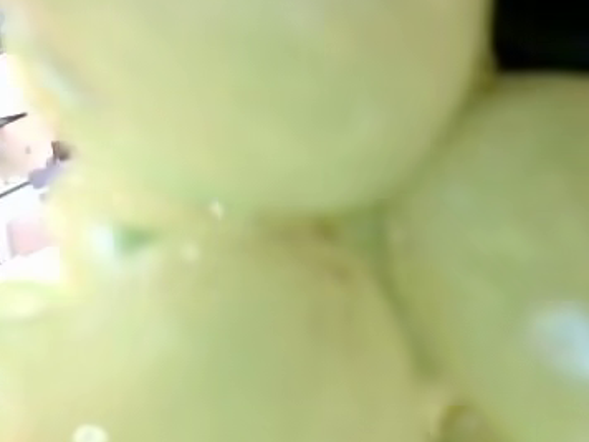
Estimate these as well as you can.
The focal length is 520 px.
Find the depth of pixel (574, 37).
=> The camera is 4.5 cm from pixel (574, 37).
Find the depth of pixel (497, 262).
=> The camera is 5.0 cm from pixel (497, 262).
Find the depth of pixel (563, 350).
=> The camera is 5.0 cm from pixel (563, 350).
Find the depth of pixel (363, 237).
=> The camera is 5.7 cm from pixel (363, 237).
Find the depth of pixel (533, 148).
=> The camera is 4.8 cm from pixel (533, 148).
